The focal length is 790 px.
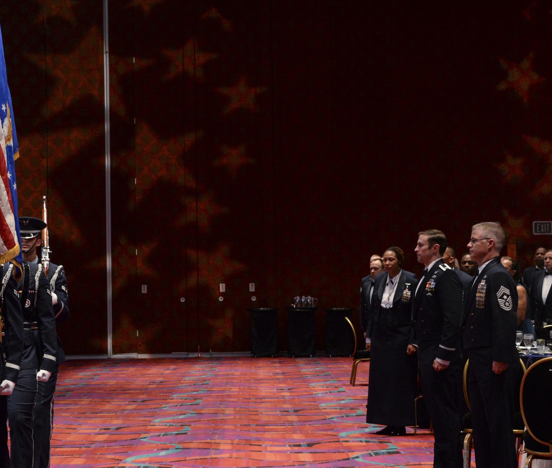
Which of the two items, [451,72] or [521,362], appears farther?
[451,72]

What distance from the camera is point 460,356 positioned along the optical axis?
6054 mm

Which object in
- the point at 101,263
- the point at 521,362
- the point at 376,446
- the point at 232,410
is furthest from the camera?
the point at 101,263

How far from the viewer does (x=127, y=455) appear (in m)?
6.50

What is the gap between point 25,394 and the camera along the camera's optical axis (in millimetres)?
4823

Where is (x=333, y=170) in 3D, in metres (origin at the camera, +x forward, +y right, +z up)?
(14.59, 1.07, 1.18)

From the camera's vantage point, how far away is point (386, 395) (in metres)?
7.28

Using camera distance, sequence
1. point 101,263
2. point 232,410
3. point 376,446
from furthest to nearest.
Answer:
1. point 101,263
2. point 232,410
3. point 376,446

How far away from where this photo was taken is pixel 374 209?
572 inches

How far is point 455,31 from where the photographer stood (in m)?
14.6

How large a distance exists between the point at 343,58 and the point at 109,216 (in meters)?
5.24

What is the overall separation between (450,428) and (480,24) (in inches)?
422

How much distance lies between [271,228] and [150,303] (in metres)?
2.59

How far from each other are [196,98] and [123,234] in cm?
285

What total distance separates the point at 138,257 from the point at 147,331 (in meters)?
1.34

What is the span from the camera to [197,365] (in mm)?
13204

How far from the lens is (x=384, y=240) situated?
14468mm

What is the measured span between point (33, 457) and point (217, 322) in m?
9.26

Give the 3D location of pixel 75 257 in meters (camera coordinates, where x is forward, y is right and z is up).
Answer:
(14.36, -3.64, -0.43)

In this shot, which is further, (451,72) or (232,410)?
(451,72)

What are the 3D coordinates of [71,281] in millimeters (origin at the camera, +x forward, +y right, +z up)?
(14391, -3727, -855)

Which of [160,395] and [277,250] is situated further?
[277,250]

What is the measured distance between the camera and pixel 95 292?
1433 cm
